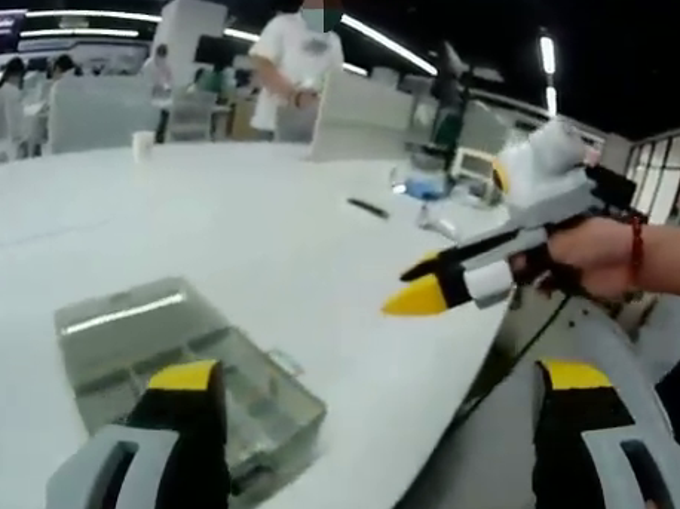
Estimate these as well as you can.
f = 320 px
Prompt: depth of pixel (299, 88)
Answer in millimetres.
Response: around 1372 mm

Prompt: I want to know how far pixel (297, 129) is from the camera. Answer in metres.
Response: around 1.543 m

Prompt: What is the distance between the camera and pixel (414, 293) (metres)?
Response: around 0.240 m

